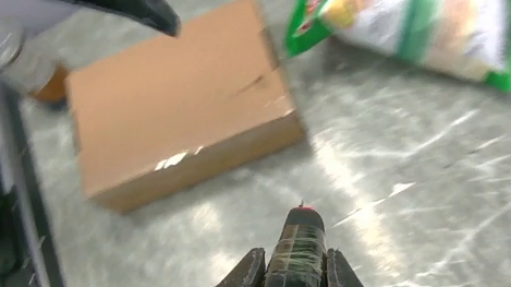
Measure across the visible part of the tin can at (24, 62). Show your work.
Real size ≈ 6.3 cm
Endpoints: (5, 82), (41, 46)
Size in pixels = sqrt((41 - 5)^2 + (82 - 46)^2) = 51 px
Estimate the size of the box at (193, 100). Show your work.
Real size ≈ 25.8 cm
Endpoints: (78, 148), (278, 66)
Size in pixels = sqrt((278 - 78)^2 + (148 - 66)^2) = 216 px
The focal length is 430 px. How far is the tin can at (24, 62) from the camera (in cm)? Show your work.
Depth = focal length * real size / size in pixels = 430 * 6.3 / 51 = 53.1 cm
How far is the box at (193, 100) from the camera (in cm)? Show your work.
Depth = focal length * real size / size in pixels = 430 * 25.8 / 216 = 51.4 cm
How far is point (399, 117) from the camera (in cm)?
50.2
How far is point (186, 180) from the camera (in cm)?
51.7
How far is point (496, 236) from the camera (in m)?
0.442
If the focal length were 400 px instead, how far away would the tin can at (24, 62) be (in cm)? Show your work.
Depth = focal length * real size / size in pixels = 400 * 6.3 / 51 = 49.4 cm
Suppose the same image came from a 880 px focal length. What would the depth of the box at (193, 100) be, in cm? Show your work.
Depth = focal length * real size / size in pixels = 880 * 25.8 / 216 = 105.1 cm
